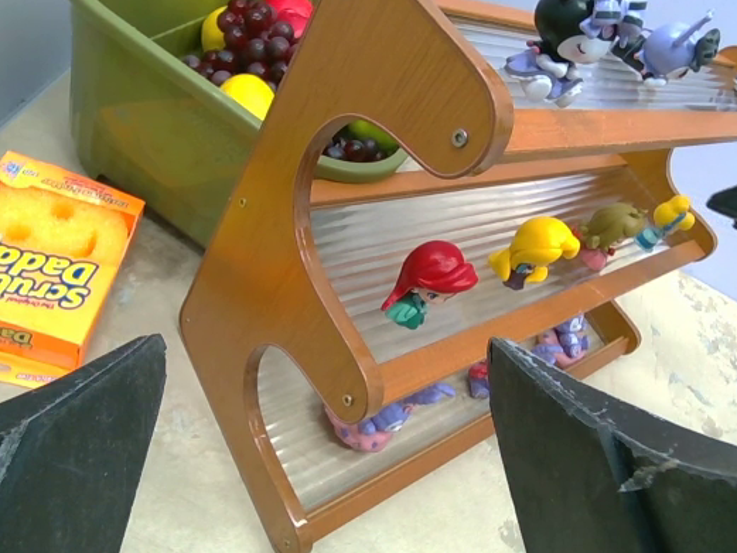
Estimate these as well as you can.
Q: Estimate how far from the lens the surface at (335, 119) is. A rough figure will do. Tell me briefly.
A: About 24 centimeters.
Q: Who's closer to the camera, the surface at (31, 487) or the surface at (246, 540)? Tell me briefly.
A: The surface at (31, 487), by the look of it.
Q: Give an estimate of the distance between the surface at (386, 434) and the surface at (582, 304). A rough figure will do. Tell me briefly.
A: Straight line: 17 centimeters.
Q: Find the real distance, not the image one, between the surface at (246, 540) and the surface at (31, 487). A rough figure will do. Tell me briefly.
A: Roughly 31 centimeters in a straight line.
Q: Which one is closer to the lens, the surface at (703, 150) or the surface at (386, 434), in this image? Tell me briefly.
A: The surface at (386, 434) sits closer.
